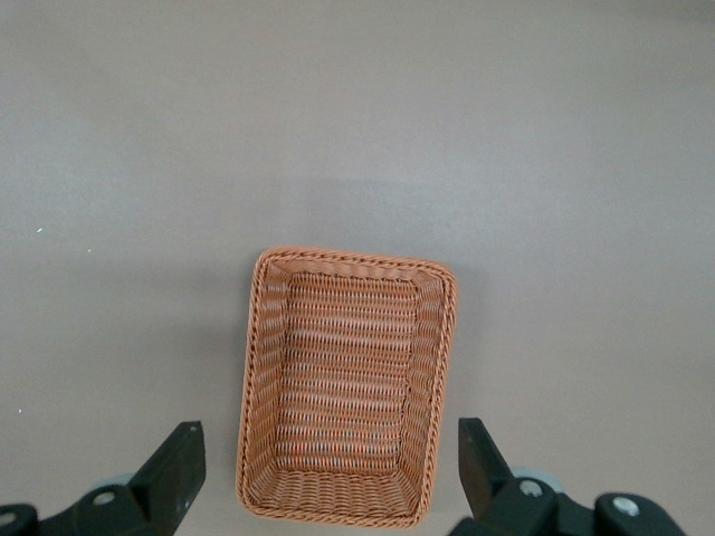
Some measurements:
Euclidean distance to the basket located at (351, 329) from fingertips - 41 centimetres
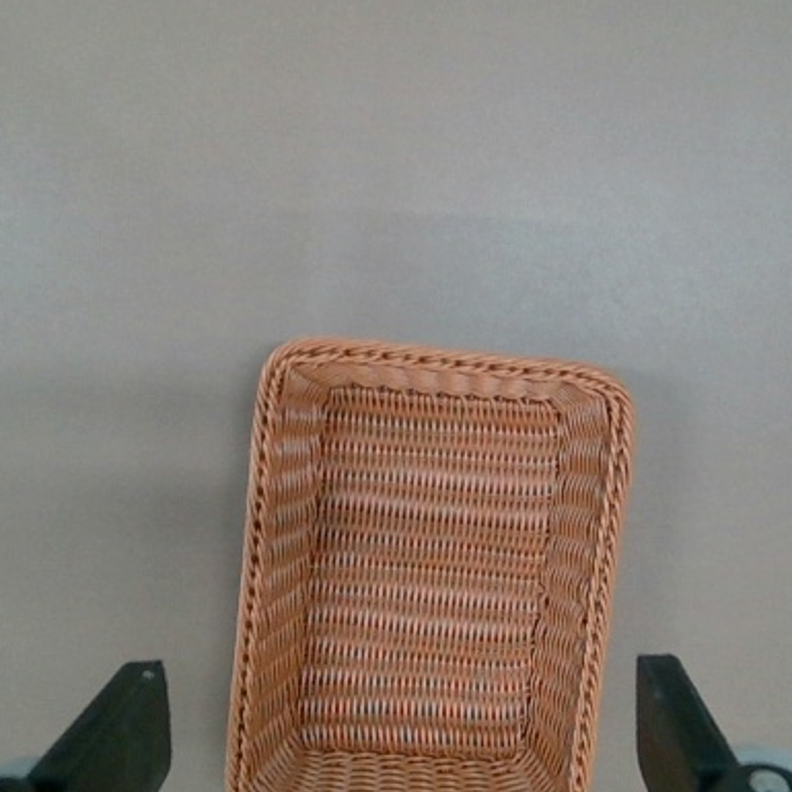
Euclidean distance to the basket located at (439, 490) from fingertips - 41 centimetres
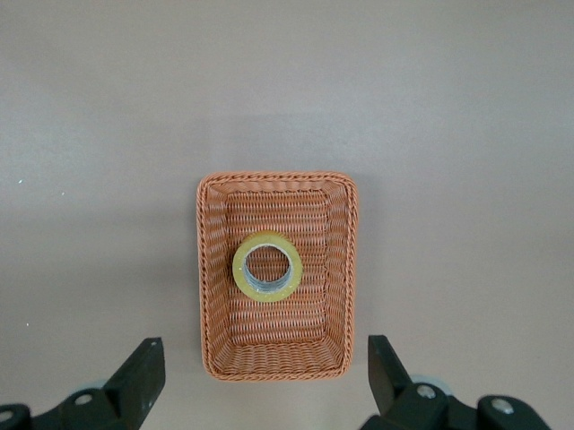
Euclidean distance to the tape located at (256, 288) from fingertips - 40 centimetres
